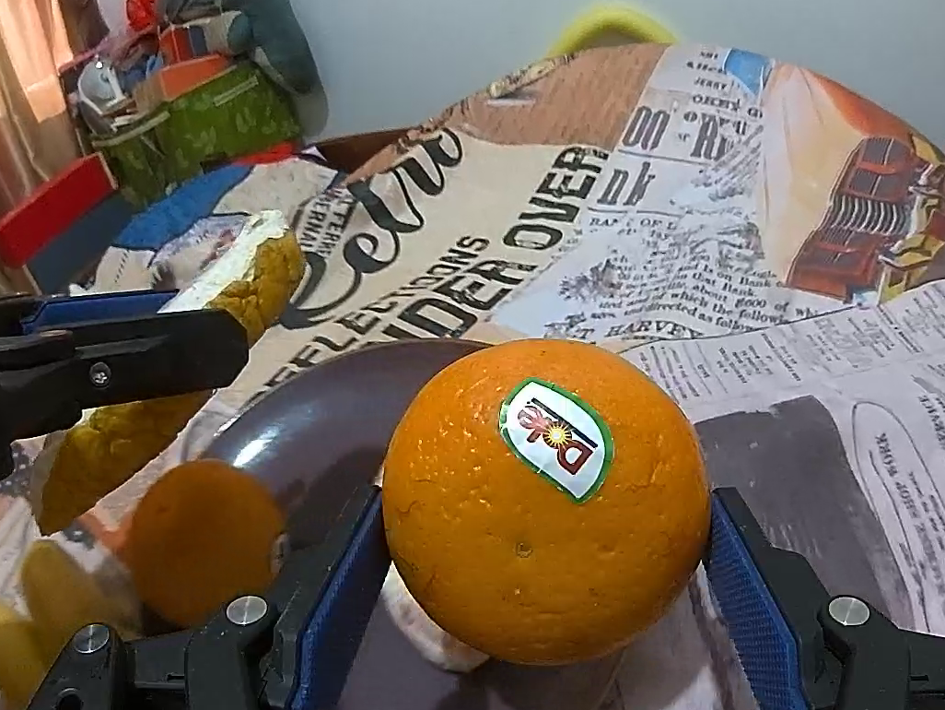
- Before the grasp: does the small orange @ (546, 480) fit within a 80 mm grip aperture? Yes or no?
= Yes
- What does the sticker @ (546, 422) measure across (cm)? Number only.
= 1.3
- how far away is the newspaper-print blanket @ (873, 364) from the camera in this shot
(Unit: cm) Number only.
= 22.3
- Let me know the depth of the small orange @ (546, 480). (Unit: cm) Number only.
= 8.8
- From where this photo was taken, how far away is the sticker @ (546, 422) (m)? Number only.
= 0.091
